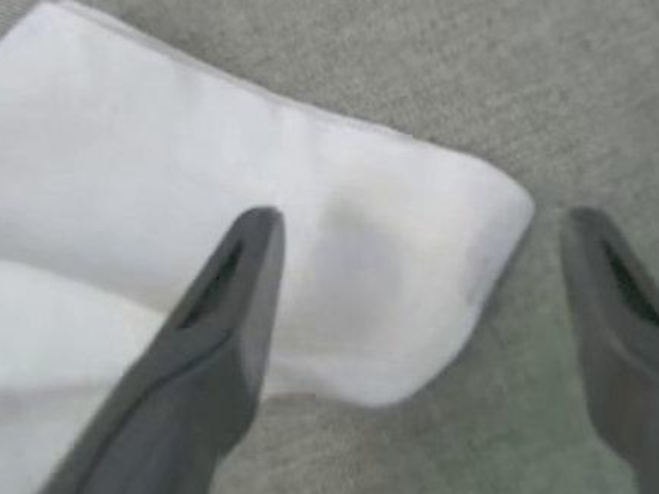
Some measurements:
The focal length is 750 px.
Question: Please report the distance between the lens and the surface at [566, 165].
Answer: 4.4 inches

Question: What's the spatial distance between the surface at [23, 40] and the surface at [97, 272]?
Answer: 1.6 inches

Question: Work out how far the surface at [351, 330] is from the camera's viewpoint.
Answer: 4.7 inches

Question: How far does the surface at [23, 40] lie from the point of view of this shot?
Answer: 5.0 inches

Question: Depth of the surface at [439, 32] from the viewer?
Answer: 4.8 inches

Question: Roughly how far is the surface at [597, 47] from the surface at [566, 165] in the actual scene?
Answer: 0.8 inches

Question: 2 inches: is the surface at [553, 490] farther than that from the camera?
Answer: Yes

